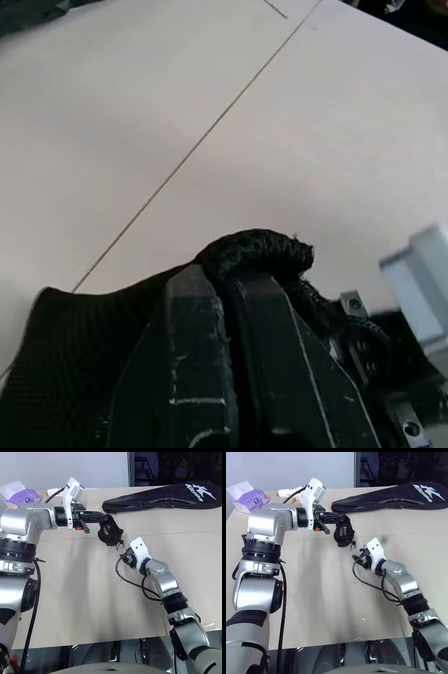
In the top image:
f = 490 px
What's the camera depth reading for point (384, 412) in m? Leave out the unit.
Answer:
0.174
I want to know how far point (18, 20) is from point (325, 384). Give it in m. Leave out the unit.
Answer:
0.377
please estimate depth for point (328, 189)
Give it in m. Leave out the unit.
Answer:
0.371
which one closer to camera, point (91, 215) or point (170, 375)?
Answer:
point (170, 375)
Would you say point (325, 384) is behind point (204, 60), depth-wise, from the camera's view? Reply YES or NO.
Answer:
NO
